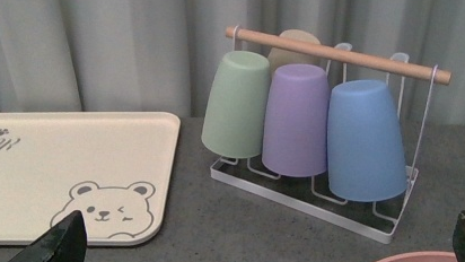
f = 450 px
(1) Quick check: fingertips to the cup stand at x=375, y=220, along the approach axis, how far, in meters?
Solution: 0.299 m.
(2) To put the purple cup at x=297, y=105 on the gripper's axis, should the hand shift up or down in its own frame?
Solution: Down.
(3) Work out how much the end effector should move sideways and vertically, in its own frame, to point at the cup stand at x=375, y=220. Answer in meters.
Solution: Right by 0.158 m, down by 0.273 m.
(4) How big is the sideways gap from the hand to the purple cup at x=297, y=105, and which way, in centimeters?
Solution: Right by 6.5 cm.
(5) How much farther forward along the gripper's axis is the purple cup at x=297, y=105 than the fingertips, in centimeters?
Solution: 32.7 cm.
